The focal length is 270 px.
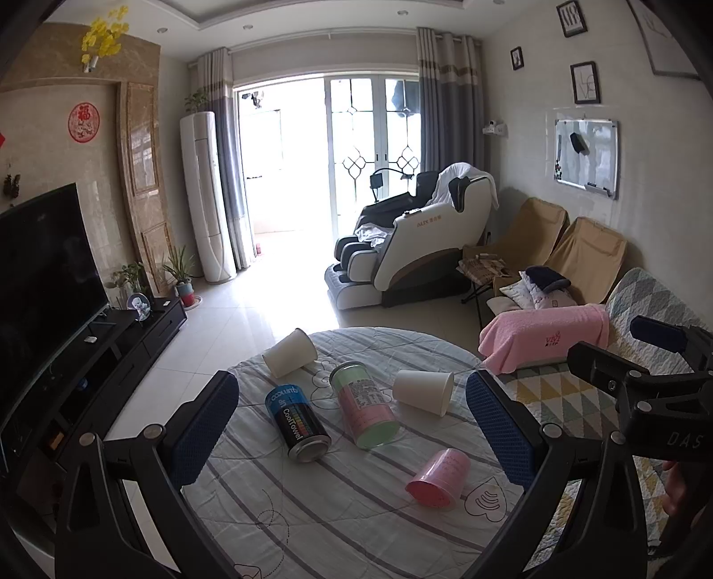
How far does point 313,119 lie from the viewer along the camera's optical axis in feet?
8.963

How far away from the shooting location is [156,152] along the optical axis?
1671 mm

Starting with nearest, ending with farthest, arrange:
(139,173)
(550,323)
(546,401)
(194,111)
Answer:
1. (546,401)
2. (550,323)
3. (139,173)
4. (194,111)

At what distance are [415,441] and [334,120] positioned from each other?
115.73 inches

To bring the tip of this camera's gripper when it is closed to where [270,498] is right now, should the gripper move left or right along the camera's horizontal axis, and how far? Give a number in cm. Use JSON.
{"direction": "left", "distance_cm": 10.7}

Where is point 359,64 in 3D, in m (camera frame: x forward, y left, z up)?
(2.027, -0.091, 2.271)

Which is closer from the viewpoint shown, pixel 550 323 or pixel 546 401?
pixel 546 401

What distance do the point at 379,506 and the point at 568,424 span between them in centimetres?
80.2

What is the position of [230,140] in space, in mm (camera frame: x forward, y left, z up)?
(2280, 1210, 1542)

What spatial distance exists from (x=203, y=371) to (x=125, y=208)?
4.636 feet

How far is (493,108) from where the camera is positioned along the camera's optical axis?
6.408 ft

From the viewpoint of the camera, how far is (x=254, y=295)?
232.1 cm

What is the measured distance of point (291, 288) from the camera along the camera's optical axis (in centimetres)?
238.8

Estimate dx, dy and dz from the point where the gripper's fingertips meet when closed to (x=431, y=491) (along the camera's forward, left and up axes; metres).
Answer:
(0.119, -0.095, -0.197)

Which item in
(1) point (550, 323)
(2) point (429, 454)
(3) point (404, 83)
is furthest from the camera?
(3) point (404, 83)

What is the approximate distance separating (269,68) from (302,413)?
3106mm

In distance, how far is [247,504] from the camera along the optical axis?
0.872 feet

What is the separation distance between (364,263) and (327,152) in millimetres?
1493

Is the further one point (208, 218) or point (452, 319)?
point (208, 218)

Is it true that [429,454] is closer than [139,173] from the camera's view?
Yes

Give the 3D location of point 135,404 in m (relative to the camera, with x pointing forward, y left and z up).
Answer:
(1.159, 1.274, -0.658)

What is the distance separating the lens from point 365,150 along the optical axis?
2623 mm

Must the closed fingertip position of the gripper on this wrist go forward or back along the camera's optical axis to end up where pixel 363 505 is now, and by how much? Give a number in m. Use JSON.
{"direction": "forward", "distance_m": 0.144}

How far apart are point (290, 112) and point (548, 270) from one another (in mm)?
3104

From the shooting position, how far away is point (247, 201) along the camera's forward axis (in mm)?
2824

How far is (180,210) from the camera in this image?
2.284m

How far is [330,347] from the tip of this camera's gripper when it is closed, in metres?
0.448
